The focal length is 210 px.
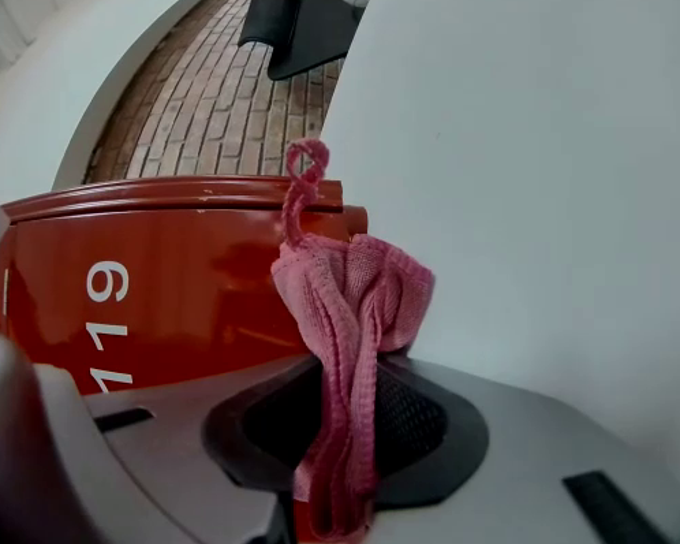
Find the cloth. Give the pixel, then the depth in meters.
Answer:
[346, 331], 0.098 meters

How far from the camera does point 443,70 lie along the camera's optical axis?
0.211 feet

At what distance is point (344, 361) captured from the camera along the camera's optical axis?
0.095 metres

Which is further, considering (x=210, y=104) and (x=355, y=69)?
(x=210, y=104)

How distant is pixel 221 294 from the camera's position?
0.105 meters

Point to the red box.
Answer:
(150, 304)

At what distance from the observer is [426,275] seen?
100mm

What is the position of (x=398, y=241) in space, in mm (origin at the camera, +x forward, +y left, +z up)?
(111, -32, 17)

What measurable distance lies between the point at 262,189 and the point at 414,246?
95 mm

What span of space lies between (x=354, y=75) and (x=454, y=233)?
0.209 m

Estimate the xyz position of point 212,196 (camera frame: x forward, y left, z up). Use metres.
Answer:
(0.109, 0.078, 0.044)

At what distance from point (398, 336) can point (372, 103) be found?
170mm

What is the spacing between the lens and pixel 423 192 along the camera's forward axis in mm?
90

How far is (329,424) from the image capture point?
0.305 ft

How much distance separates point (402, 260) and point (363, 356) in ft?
0.167

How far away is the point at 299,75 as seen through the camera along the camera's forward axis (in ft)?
1.894

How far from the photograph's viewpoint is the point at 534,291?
0.045 metres

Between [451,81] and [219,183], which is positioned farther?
[219,183]

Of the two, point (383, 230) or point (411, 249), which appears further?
point (383, 230)
